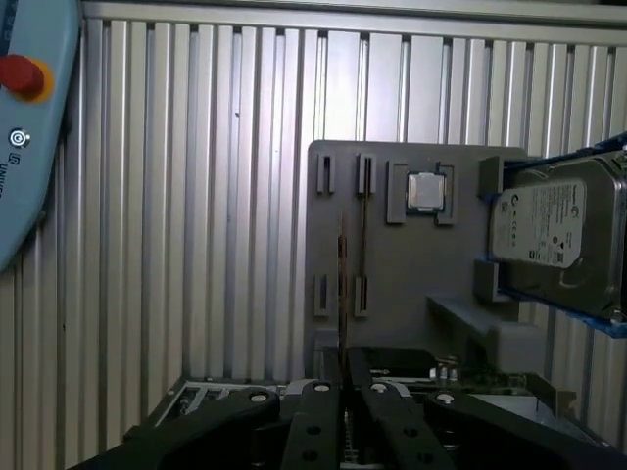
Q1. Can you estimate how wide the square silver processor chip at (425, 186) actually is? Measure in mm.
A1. 33 millimeters

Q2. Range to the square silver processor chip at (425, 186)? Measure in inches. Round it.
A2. 14 inches

